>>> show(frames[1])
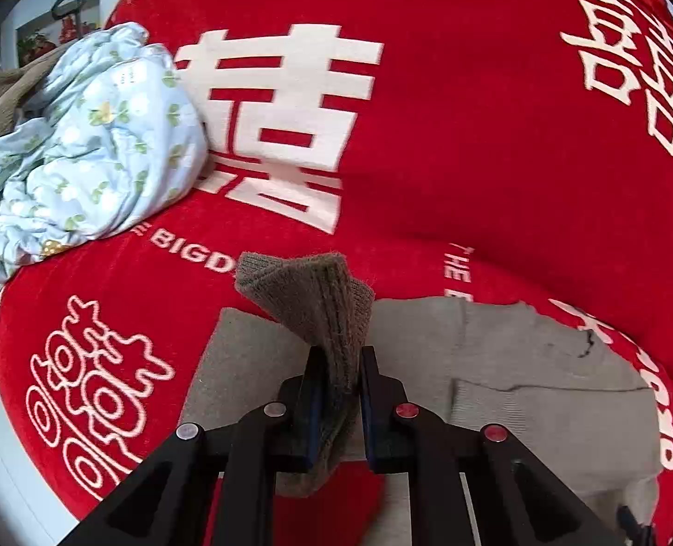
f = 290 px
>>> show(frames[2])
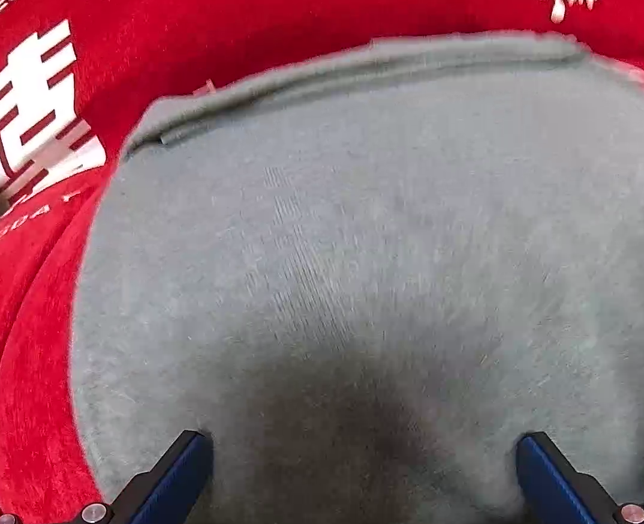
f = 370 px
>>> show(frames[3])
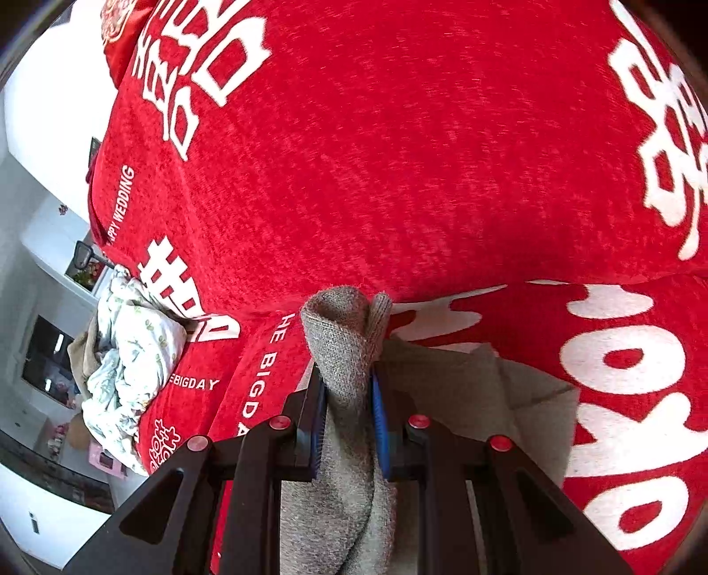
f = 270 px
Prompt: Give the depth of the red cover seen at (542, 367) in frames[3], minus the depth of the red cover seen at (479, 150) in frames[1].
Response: -8.6 centimeters

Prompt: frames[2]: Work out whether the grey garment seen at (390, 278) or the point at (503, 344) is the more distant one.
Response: The grey garment seen at (390, 278)

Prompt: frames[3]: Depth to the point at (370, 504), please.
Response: 8.9 centimeters

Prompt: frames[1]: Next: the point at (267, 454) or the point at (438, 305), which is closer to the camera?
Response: The point at (267, 454)

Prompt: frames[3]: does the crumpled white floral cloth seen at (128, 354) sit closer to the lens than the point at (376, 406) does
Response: No

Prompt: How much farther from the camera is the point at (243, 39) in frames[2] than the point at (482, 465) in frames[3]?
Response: 35.9 centimeters

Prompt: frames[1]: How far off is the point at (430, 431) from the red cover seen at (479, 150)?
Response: 29.9 centimeters

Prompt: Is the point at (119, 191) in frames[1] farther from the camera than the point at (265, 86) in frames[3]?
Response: Yes

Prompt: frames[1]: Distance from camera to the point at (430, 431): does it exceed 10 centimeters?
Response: No

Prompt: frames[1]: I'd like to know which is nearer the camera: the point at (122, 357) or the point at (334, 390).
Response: The point at (334, 390)

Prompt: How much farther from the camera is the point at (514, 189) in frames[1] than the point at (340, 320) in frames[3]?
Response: 14.5 centimeters

